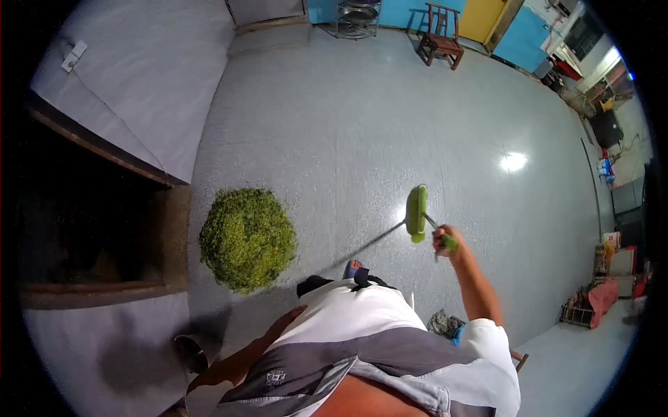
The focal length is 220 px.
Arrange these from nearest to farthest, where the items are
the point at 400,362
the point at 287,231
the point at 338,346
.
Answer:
the point at 400,362, the point at 338,346, the point at 287,231

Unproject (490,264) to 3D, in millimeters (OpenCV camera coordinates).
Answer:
(1338, 455, 1408)

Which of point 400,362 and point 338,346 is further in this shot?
point 338,346

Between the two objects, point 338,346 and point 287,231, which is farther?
point 287,231

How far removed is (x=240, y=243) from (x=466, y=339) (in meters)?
1.25

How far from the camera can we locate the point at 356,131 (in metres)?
1.54

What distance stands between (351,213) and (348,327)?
1.20 metres

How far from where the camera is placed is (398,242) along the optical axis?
4.669ft

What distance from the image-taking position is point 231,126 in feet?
5.29

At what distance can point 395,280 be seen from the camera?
1.36m

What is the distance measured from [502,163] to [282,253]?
2154 millimetres

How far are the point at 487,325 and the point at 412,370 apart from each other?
214mm

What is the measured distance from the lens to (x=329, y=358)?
217mm

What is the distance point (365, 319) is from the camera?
309mm

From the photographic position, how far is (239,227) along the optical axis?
3.970ft

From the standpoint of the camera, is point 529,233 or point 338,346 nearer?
point 338,346

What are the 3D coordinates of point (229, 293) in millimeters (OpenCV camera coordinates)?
(-762, 612, 1369)

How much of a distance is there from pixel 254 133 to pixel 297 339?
1.67 meters

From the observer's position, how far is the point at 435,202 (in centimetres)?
144.8

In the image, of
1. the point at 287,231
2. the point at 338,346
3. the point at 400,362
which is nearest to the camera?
the point at 400,362

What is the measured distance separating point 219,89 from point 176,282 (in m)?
1.88

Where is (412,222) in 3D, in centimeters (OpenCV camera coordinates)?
(54.8, 8.5, 139.4)

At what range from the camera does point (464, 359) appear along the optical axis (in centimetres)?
18.6
